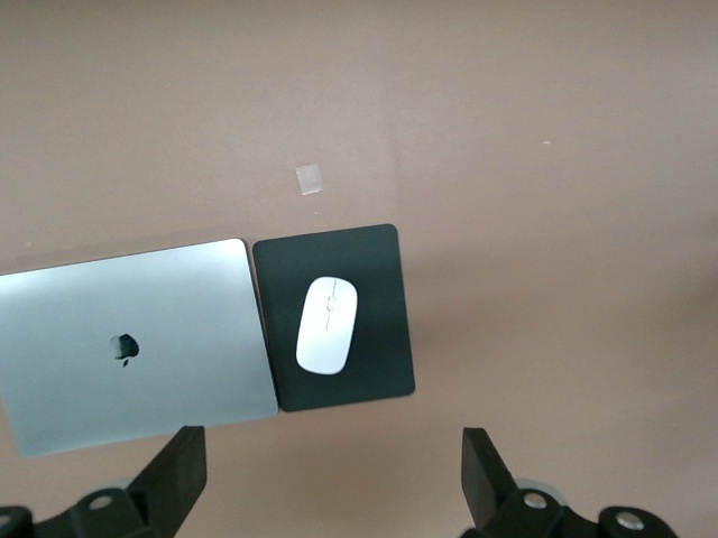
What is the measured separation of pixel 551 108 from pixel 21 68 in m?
0.556

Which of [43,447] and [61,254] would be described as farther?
[43,447]

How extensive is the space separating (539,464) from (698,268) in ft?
1.006

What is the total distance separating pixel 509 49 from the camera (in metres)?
0.461

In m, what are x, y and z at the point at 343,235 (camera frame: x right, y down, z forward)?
(-0.021, -0.042, 0.485)

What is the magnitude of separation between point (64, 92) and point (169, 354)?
29.7cm

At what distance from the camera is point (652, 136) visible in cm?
48.4

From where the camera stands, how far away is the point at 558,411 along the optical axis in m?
0.536

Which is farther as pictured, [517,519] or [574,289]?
[574,289]

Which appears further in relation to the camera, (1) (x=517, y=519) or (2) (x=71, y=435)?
(2) (x=71, y=435)

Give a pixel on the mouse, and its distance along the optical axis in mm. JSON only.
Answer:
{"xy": [328, 325], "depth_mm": 480}

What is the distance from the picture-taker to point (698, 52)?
470mm

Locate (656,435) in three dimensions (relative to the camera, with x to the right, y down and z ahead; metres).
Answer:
(0.375, 0.206, 0.549)

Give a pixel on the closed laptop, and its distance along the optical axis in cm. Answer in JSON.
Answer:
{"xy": [67, 370], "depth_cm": 48.6}

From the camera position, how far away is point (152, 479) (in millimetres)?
117

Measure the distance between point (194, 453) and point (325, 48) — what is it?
42.7 centimetres

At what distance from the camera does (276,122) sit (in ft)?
1.515

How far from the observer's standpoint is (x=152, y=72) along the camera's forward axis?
1.466 ft

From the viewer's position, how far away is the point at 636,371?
532 mm
